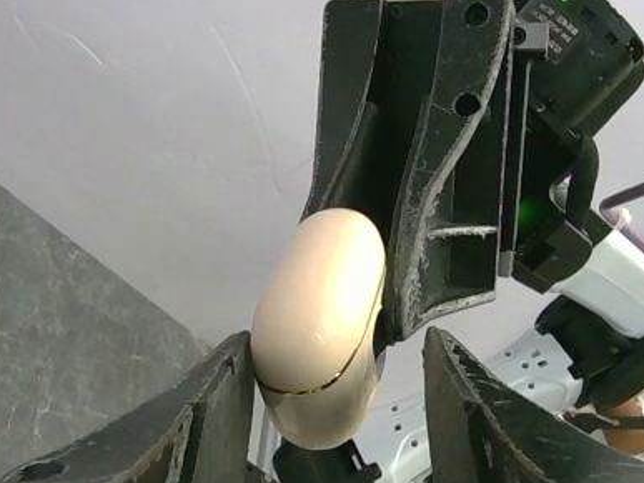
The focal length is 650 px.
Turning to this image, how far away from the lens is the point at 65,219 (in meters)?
0.77

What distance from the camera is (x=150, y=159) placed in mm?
746

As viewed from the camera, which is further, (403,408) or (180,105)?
(180,105)

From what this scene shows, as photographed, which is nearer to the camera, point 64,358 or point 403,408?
point 403,408

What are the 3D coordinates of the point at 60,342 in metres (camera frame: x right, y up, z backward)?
(-0.238, -0.092, -0.599)

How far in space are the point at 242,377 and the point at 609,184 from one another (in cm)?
71.5

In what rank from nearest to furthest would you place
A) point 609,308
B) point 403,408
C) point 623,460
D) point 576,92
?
point 623,460, point 576,92, point 609,308, point 403,408

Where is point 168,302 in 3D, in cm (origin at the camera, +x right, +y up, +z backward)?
(-18.8, -7.5, -81.0)

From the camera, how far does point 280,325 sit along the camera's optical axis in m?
0.13

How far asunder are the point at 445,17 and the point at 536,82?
9.0 centimetres

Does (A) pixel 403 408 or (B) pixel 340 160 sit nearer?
(B) pixel 340 160

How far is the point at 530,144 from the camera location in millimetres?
323

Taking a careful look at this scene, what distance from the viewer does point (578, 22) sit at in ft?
0.91

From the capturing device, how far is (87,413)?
55.9cm

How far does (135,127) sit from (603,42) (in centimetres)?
56.2

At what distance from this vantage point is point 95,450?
0.272 ft

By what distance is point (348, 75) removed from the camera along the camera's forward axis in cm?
21.5

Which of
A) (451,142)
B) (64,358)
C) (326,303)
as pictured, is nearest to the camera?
(326,303)

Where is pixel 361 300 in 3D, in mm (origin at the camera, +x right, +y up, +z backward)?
(9, -13, -139)

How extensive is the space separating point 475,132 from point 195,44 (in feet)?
1.80

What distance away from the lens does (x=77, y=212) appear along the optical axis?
0.77m

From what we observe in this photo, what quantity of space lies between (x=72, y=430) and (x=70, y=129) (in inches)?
13.80

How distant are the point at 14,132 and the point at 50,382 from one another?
1.044ft
